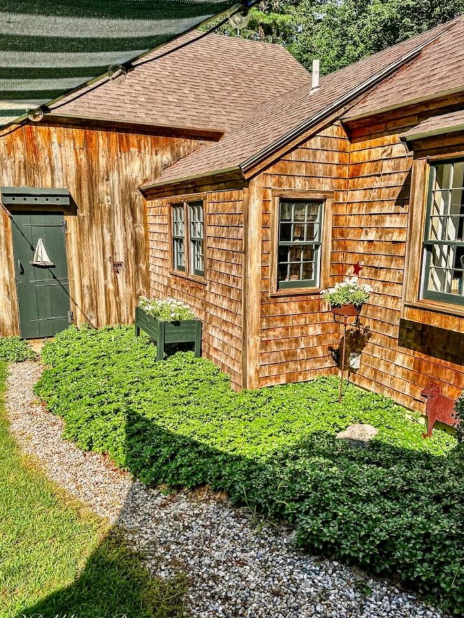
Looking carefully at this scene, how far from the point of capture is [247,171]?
5886mm

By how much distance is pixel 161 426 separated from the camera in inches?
207

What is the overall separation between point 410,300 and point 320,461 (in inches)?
92.7

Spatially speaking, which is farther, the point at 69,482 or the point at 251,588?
the point at 69,482

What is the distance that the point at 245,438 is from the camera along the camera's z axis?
504cm

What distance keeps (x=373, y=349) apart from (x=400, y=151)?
2.75m

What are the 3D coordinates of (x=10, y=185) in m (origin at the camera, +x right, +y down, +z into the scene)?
(-4.42, -2.47, 8.94)

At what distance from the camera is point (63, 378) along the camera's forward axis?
711 cm

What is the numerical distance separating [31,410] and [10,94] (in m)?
5.25

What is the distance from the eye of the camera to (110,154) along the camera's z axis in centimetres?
969

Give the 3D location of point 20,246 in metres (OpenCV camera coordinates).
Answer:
(-4.37, -1.30, 9.23)

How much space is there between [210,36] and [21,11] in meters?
14.6

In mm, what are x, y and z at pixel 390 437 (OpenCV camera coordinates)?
(1827, 1479, 5077)

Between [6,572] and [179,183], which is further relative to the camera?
[179,183]

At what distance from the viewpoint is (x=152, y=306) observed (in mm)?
8139

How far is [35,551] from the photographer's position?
138 inches

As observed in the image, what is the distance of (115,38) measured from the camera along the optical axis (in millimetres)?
1747

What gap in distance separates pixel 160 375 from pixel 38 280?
428 cm

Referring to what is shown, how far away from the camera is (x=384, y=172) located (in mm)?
6031

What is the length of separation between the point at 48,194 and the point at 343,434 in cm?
745

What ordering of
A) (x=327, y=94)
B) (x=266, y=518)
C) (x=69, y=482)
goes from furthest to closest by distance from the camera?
(x=327, y=94), (x=69, y=482), (x=266, y=518)

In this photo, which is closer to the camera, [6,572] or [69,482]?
[6,572]

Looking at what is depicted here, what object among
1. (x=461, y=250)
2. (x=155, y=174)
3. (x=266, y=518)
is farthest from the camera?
(x=155, y=174)
